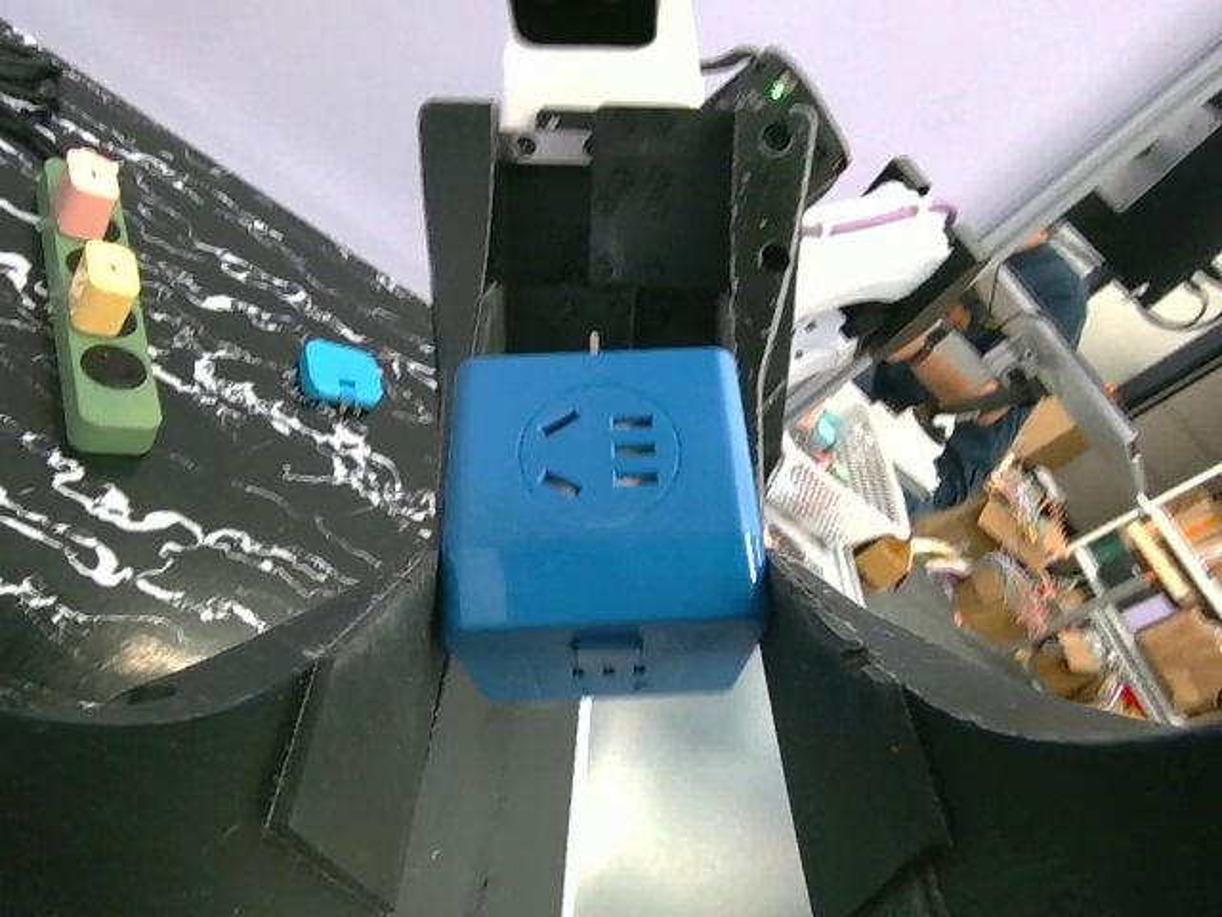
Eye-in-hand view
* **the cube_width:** 2.3 in
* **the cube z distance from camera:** 5.4 in
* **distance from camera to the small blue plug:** 24.8 in
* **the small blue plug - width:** 2.8 in
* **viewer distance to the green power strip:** 18.1 in
